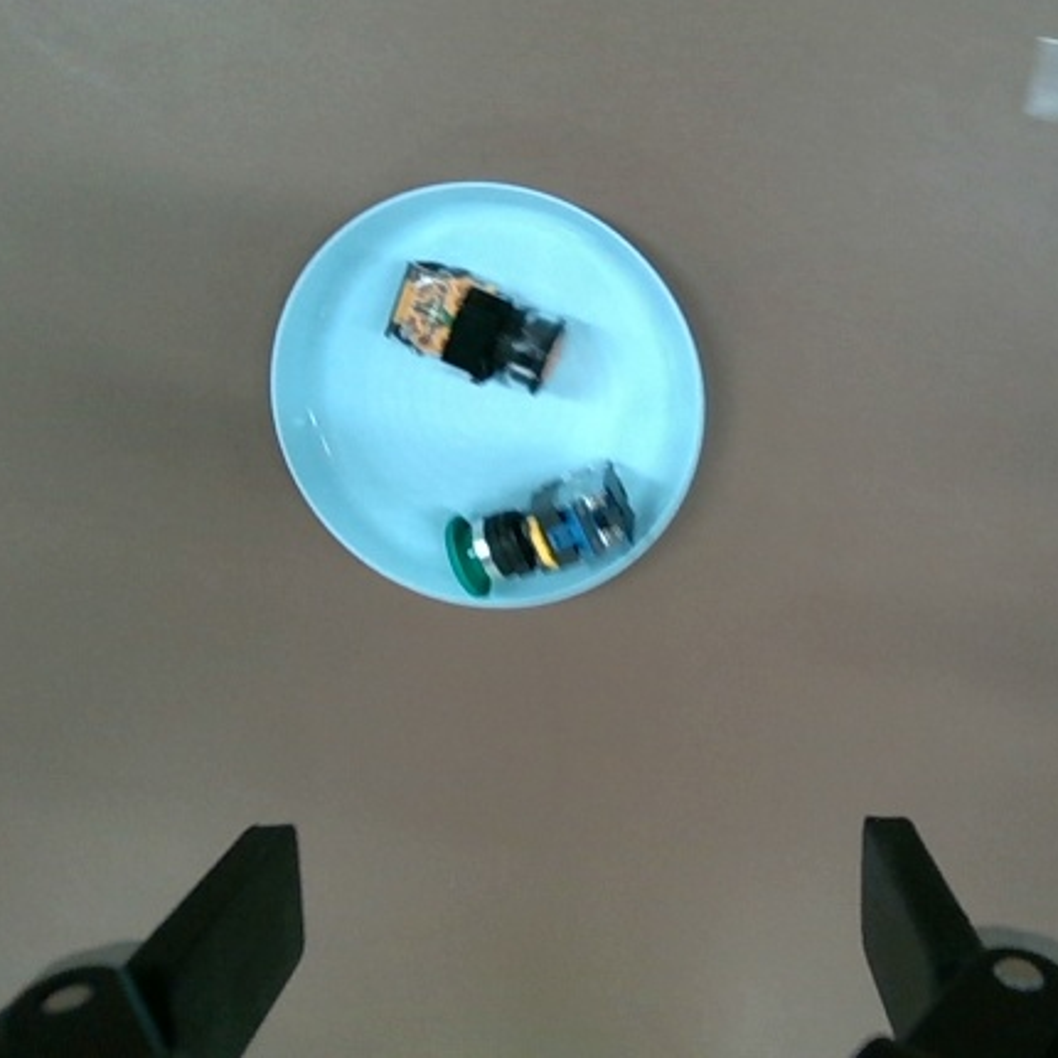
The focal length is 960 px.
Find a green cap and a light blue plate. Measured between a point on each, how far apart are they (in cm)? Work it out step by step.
Green cap: pixel (461, 542), depth ~ 41.7 cm
Light blue plate: pixel (397, 444), depth ~ 43.0 cm
Gap in the image plane ~ 5.4 cm
Depth gap = 43.0 - 41.7 = 1.3 cm
Total distance = sqrt(gap in the image plane**2 + depth gap**2) = sqrt(5.4**2 + 1.3**2) = 5.6 cm
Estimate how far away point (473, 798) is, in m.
0.490
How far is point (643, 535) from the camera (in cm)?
42.7
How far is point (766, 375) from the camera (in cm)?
42.0
